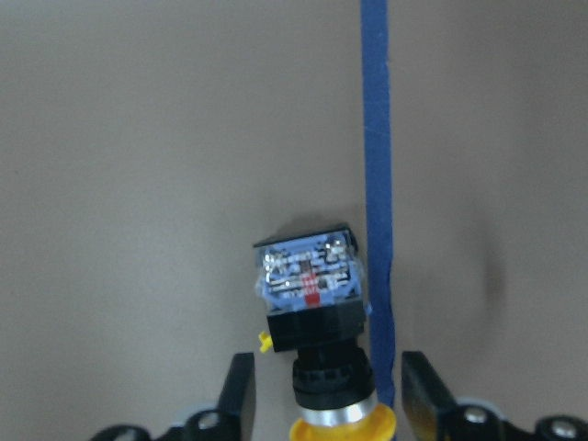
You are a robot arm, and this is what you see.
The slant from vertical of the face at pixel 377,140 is 90 deg.
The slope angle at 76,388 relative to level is 0 deg.
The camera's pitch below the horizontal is 82 deg.
